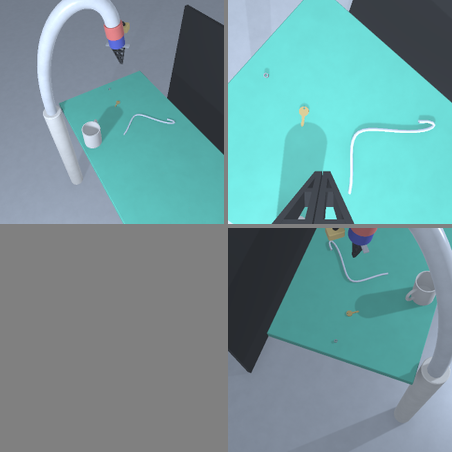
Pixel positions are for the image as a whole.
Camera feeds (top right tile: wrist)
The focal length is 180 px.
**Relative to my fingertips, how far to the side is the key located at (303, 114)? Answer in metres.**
Left: 0.063 metres

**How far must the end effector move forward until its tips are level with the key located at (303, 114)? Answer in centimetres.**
Approx. 26.7 centimetres

